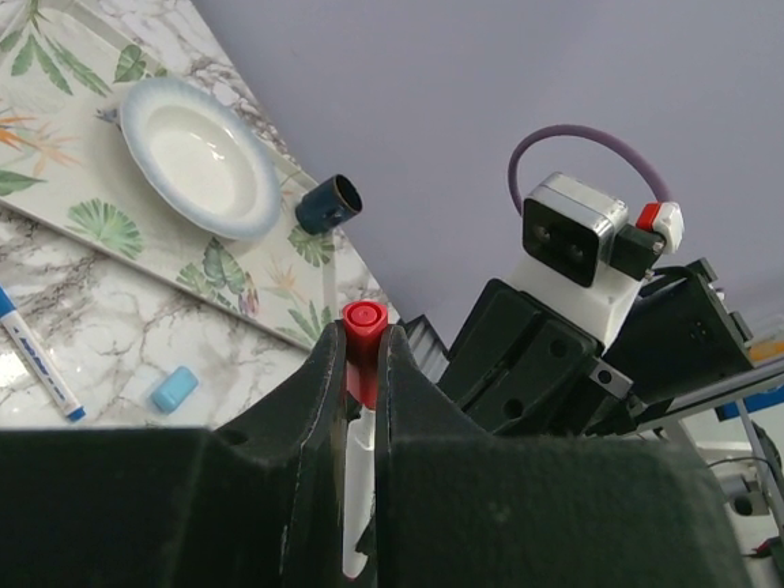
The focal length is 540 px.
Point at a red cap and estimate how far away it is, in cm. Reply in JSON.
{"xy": [366, 319], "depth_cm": 13.8}
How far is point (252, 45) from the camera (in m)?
0.882
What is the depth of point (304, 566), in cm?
6.5
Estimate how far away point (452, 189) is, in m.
0.852
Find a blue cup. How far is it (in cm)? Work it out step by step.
Position in the image: (330, 203)
Opposite edges: (299, 223), (355, 189)
Apparent span = √((355 − 299)² + (223 − 189)²) = 66 px
Real span ≈ 9.5 cm
Depth = focal length × real span / apparent span = 540 × 9.5 / 66 = 77.7 cm
